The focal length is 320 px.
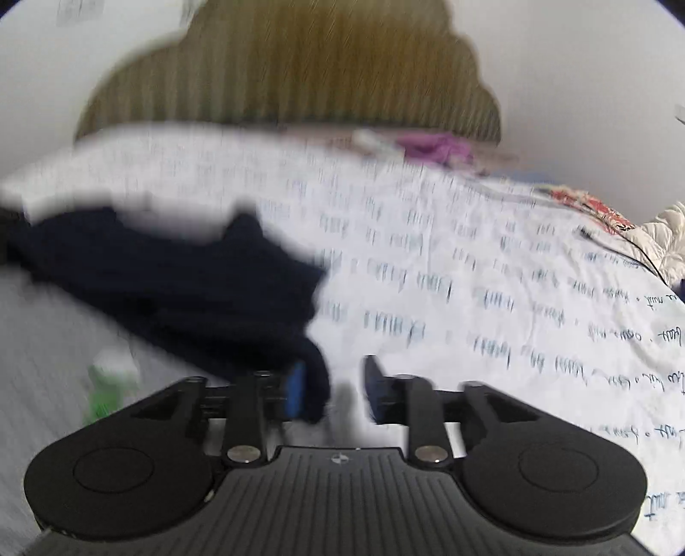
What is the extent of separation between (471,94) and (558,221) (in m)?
1.377

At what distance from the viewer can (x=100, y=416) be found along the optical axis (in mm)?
121

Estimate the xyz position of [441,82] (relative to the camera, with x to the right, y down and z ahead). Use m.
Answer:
(0.481, -0.972, 1.228)

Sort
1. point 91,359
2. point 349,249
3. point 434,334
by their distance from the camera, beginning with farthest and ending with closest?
point 349,249
point 434,334
point 91,359

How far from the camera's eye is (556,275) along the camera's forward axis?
11.48 inches

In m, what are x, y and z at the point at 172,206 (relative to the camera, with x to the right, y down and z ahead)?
(-0.186, -0.090, 0.311)

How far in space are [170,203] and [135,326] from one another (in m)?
0.212

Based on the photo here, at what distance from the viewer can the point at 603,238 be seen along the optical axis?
1.116 feet

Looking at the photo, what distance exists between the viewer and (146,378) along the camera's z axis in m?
0.140

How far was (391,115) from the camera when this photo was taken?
121.7cm

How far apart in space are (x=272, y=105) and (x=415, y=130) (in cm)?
70.5

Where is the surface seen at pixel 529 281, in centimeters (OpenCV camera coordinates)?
(19.3, -0.6, 28.2)

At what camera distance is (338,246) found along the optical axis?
0.936ft

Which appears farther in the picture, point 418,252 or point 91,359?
point 418,252

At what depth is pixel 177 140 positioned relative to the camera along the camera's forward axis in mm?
531

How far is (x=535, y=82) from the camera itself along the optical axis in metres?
1.323

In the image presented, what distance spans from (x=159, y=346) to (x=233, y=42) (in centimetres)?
102.3

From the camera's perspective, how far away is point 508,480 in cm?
4.5

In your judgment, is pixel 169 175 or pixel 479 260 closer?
pixel 479 260

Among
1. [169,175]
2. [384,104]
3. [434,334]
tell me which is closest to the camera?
[434,334]

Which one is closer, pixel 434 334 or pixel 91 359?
pixel 91 359

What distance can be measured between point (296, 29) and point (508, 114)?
56.77 inches

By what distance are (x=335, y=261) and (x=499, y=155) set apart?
1.373 metres
